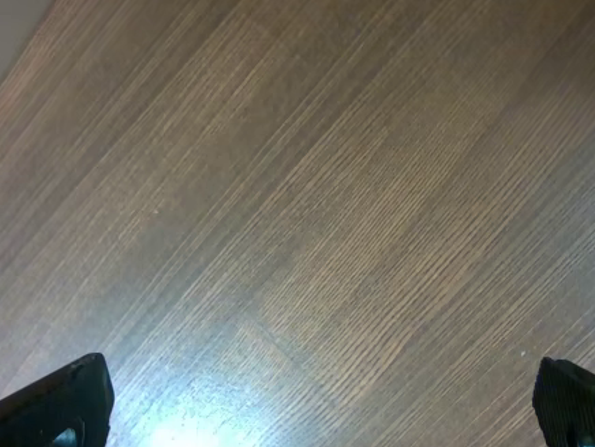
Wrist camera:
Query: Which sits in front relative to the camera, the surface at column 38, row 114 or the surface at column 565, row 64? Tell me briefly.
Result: The surface at column 565, row 64 is in front.
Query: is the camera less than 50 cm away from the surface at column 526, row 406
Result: Yes.
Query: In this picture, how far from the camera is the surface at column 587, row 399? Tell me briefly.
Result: It's about 7.4 cm away.
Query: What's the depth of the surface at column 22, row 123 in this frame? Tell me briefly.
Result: Estimated at 38.2 cm.
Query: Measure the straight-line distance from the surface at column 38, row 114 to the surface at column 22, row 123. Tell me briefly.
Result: About 1.7 cm.
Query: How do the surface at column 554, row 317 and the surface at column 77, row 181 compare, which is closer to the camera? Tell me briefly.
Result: the surface at column 554, row 317
